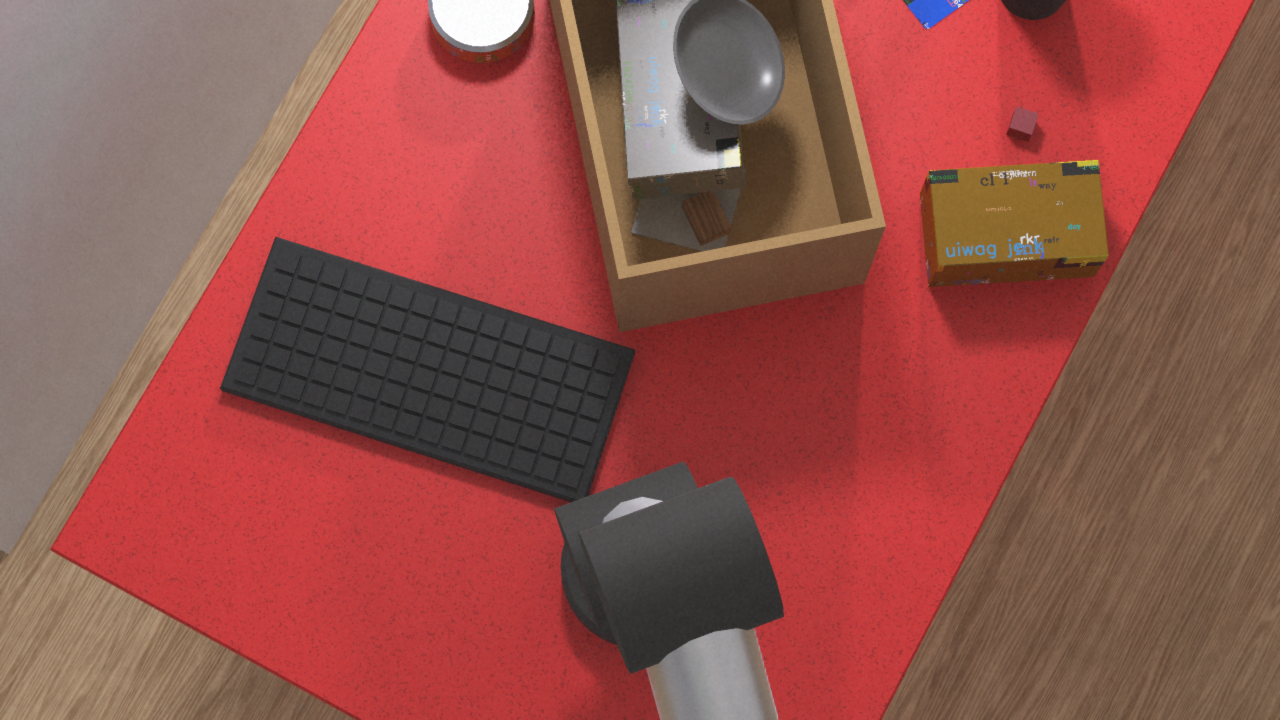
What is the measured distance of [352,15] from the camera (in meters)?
2.781

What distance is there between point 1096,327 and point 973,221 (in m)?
0.747

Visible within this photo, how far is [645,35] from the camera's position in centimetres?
202.5

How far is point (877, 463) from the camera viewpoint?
2.027 m

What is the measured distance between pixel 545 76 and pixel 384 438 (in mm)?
326

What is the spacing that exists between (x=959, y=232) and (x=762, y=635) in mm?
347

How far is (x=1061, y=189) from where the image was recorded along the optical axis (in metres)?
2.007

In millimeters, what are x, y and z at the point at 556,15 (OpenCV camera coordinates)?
(-66, -272, 2039)

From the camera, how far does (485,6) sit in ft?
6.792

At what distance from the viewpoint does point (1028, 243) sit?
1.997 metres

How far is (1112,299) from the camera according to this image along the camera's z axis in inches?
106.99

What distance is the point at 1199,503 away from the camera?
105.14 inches

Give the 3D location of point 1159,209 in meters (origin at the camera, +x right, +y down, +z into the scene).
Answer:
(0.552, -0.160, 2.739)

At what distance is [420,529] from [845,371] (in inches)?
14.07
